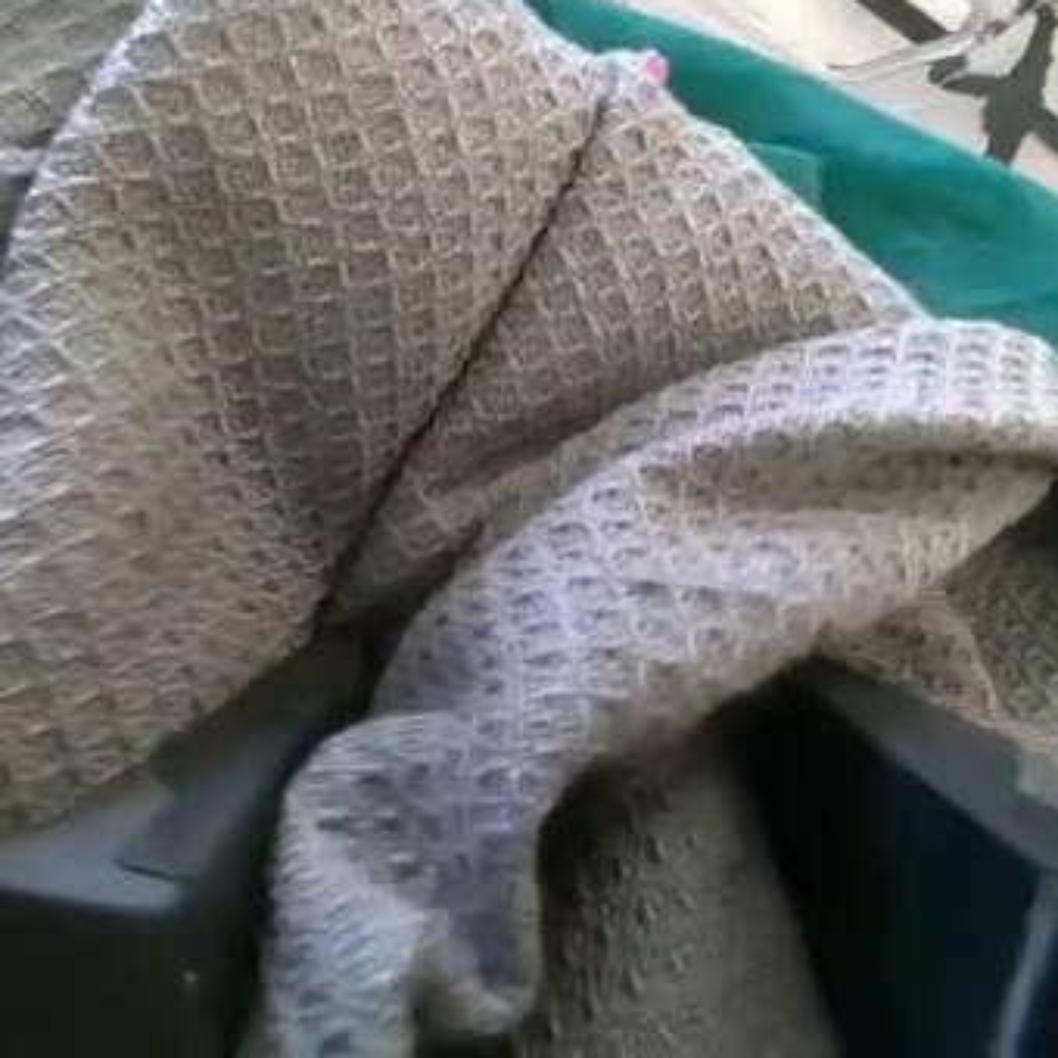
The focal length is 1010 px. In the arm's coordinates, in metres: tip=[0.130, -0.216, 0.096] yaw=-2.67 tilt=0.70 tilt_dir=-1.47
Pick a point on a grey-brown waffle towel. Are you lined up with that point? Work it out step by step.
Grey-brown waffle towel: at (390, 406)
Where the gripper would land if it went straight down: (561, 670)
Offset right in the picture ≈ -0.023 m
Offset up in the picture ≈ 0.024 m
Picture right, in the arm's axes = (cos(yaw), sin(yaw)) = (cos(-2.67), sin(-2.67)) = (-0.891, -0.454)
Picture up, in the arm's axes = (-sin(yaw), cos(yaw)) = (0.454, -0.891)
Move = offset right × picture right + offset up × picture up = -0.023 × (-0.891, -0.454) + 0.024 × (0.454, -0.891) = (0.031, -0.011) m
Goal = tip + move = (0.130, -0.216) + (0.031, -0.011) = (0.161, -0.227) m
Distance to move = √(0.031² + (-0.011)²) = 0.033 m
Lined up (within 0.02 m)? 0.033 ≥ 0.02, so no
